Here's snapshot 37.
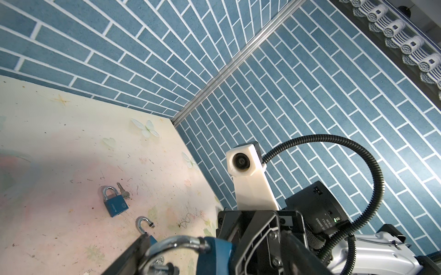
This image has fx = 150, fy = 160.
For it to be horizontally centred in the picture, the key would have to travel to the right.
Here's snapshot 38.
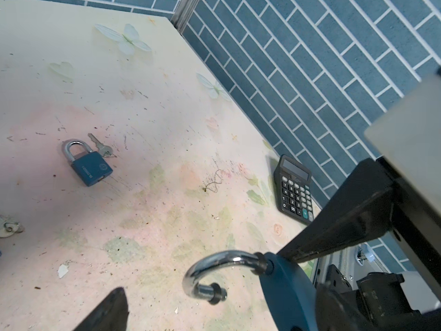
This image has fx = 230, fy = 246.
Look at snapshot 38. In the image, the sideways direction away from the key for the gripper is right.
